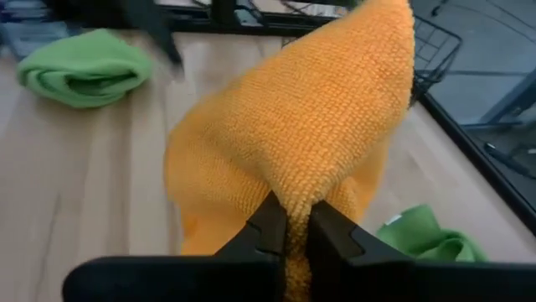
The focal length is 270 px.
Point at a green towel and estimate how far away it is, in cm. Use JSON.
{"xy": [80, 71], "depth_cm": 33.3}
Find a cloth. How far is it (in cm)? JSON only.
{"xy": [286, 134], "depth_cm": 9.8}
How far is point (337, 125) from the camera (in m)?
0.095
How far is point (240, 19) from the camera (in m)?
0.564
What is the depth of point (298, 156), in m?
0.093
